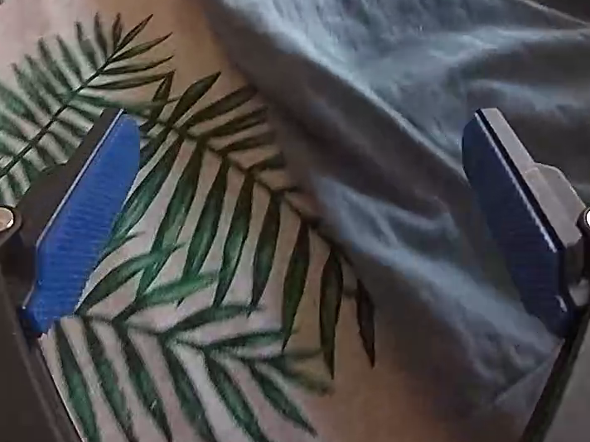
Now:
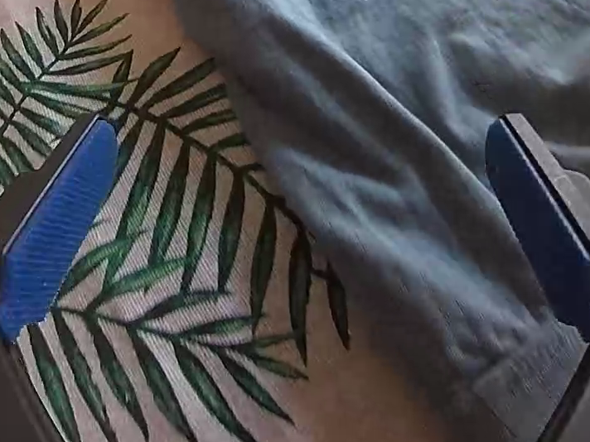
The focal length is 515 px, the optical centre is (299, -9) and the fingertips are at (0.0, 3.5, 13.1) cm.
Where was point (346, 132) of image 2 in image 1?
[379, 164]
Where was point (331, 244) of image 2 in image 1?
[365, 266]
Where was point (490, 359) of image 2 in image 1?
[510, 378]
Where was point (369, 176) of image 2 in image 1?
[402, 206]
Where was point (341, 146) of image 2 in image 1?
[375, 177]
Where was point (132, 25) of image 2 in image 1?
[174, 46]
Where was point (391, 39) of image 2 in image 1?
[419, 78]
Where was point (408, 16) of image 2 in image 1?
[435, 57]
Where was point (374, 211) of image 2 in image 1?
[406, 238]
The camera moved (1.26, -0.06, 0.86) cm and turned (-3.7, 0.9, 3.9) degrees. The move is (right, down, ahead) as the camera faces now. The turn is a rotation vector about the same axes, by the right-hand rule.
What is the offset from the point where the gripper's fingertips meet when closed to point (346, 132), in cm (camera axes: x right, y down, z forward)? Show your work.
In image 1: (379, 164)
Lens distortion: too large to triangulate
Estimated depth ~ 14.0 cm
Right of the camera ~ 1.3 cm
Down from the camera ~ 4.0 cm
Offset = (right, down, depth) - fingertips = (1.3, 4.0, 14.0) - (0.0, 3.5, 13.1) = (1.3, 0.5, 0.9) cm
Is that point where the fingertips would close? maybe
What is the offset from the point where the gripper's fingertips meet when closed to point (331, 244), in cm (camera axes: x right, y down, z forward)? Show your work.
In image 1: (365, 266)
Lens distortion: too large to triangulate
Estimated depth ~ 12.3 cm
Right of the camera ~ 0.8 cm
Down from the camera ~ 6.6 cm
Offset = (right, down, depth) - fingertips = (0.8, 6.6, 12.3) - (0.0, 3.5, 13.1) = (0.8, 3.1, -0.8) cm
Is that point where the fingertips would close? no
